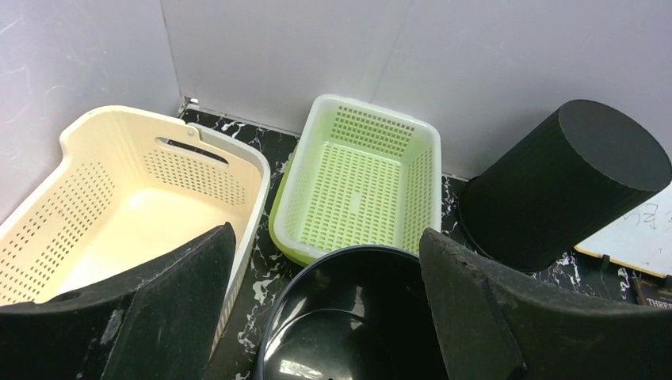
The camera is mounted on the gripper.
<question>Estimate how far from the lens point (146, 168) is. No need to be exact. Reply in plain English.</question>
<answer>Close to 56 cm.</answer>
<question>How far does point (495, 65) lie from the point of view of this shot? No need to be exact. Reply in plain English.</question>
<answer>Its depth is about 59 cm.</answer>
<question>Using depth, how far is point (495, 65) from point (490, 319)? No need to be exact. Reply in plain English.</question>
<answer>About 62 cm apart.</answer>
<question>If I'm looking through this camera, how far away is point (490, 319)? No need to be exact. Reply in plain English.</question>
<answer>It's about 8 cm away.</answer>
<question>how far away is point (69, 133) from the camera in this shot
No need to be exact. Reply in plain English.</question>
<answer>Around 43 cm.</answer>
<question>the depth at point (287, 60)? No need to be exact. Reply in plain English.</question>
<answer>About 65 cm.</answer>
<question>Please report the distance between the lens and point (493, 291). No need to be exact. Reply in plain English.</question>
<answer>8 cm, roughly.</answer>
